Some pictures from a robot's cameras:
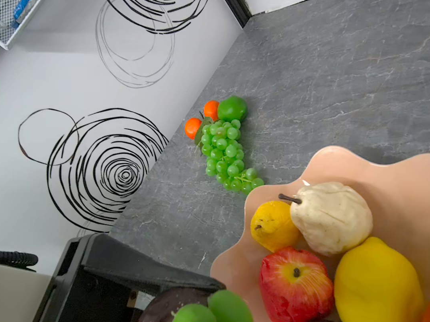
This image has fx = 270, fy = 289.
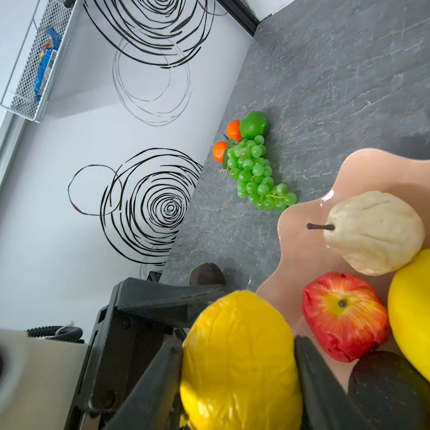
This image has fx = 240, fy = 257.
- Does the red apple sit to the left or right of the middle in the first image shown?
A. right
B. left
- A
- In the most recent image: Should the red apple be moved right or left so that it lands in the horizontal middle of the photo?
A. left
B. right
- A
